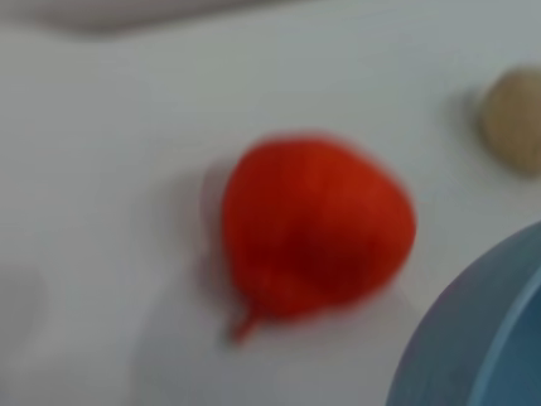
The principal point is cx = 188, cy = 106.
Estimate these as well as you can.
Give the position of the red toy in the camera frame (x right, y down, z forward), in centimeters.
[5.3, 4.7, 31.0]
How is the small beige ball positioned relative to the camera? Give its x, y, z in centimeters, where the axes are x right, y down, z forward.
[18.3, 0.4, 40.5]
